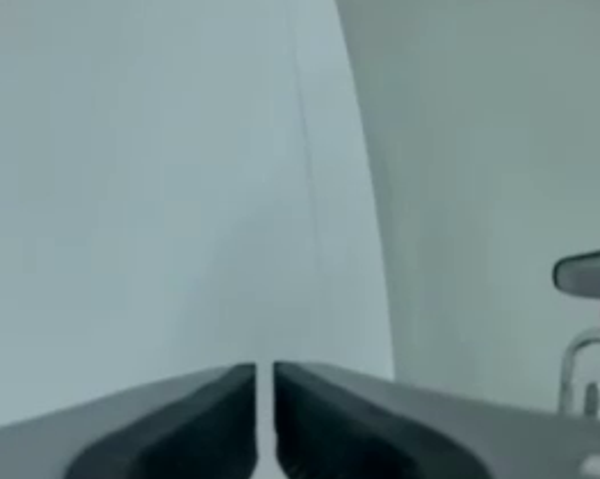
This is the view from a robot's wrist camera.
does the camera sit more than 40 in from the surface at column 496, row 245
no
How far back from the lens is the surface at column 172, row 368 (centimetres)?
about 47.7 cm
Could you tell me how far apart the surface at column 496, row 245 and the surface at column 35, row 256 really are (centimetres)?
about 88.0 cm
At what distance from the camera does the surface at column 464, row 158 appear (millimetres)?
about 718 mm
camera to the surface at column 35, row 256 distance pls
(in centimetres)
about 47.3 cm
